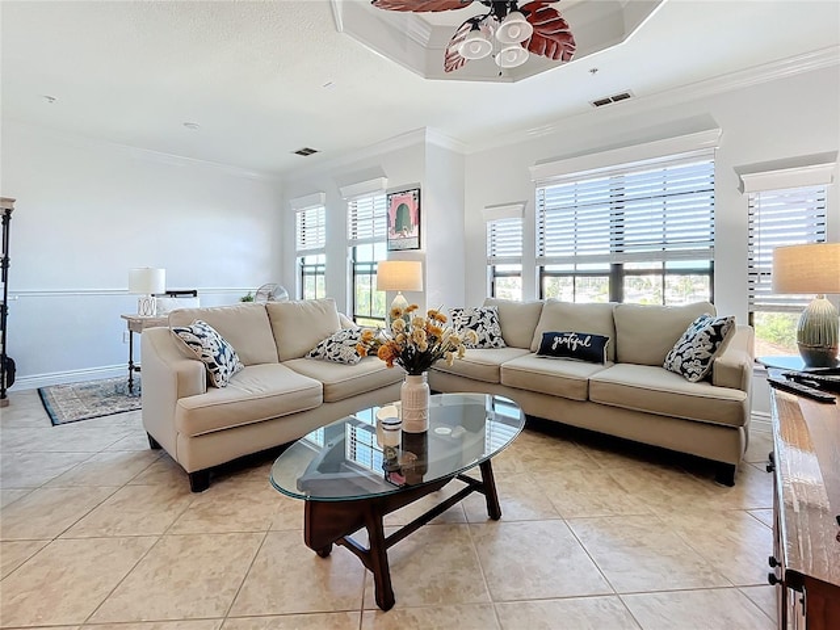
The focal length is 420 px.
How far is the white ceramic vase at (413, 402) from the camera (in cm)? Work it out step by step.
Edges: (415, 375), (415, 433)
Physical size across the view ≈ 27.5 cm
Size in pixels = 433 − 375 = 58 px
Distance = focal length × physical size ÷ size in pixels = 420 × 27.5 ÷ 58 = 199.1 cm
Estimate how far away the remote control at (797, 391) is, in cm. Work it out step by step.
Edges: (767, 378), (835, 401)
Physical size across the view ≈ 27.0 cm
Size in pixels = √((835 − 767)² + (401 − 378)²) = 72 px
Distance = focal length × physical size ÷ size in pixels = 420 × 27.0 ÷ 72 = 157.5 cm
